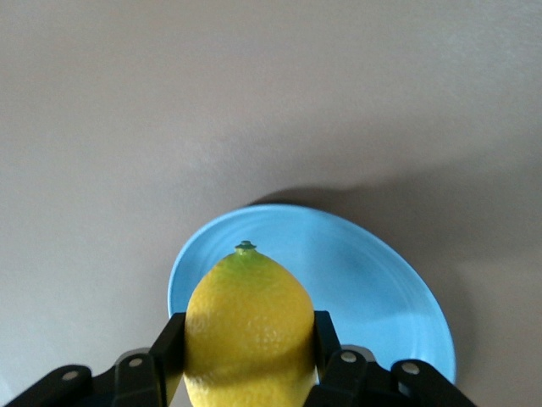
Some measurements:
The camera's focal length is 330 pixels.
[request] Am I right that point x=158, y=91 is closer to the camera than point x=508, y=165, or not? Return JSON.
[reply] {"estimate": false}
[request] Are the camera and point x=426, y=101 separated by more than 30 cm? Return JSON.
[reply] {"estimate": false}
[request] From the camera, how far is point x=437, y=174, in centimetres? Return JSON.
[reply] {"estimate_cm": 18.3}
[request] Point x=426, y=101 is how far from point x=64, y=126, in centimetres? Return JSON.
[reply] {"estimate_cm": 28.0}
[request] Estimate depth: point x=84, y=267. [centimetres] Return JSON.
[reply] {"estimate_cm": 31.8}
[request] What is the depth value of point x=216, y=193, in centimetres? Return JSON.
[reply] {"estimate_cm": 24.1}
[request] Range to point x=64, y=126, in centimetres? Return JSON.
[reply] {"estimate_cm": 27.8}
